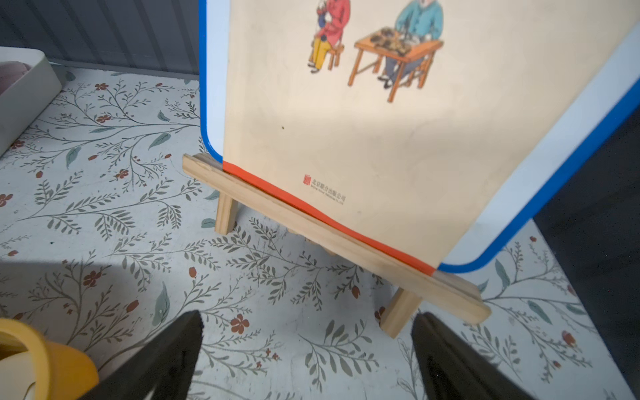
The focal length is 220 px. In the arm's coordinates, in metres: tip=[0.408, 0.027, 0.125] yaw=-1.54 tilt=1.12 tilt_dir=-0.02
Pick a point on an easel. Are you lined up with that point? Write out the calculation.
Easel: at (443, 289)
Where the gripper would land, going straight down: (296, 352)
Error right in the picture ≈ 0.081 m
Error up in the picture ≈ 0.023 m
Picture right, in the arm's axes = (cos(yaw), sin(yaw)) = (cos(-1.54), sin(-1.54)) = (0.031, -1.000)
Picture up, in the arm's axes = (-sin(yaw), cos(yaw)) = (1.000, 0.031)
Move = error right × picture right + error up × picture up = 0.081 × (0.031, -1.000) + 0.023 × (1.000, 0.031) = (0.026, -0.080) m
Target = tip + move = (0.408, 0.027) + (0.026, -0.080) = (0.434, -0.053) m
Length of the move = √(0.026² + (-0.080)²) = 0.084 m
Lined up (within 0.02 m)? 0.084 ≥ 0.02, so no
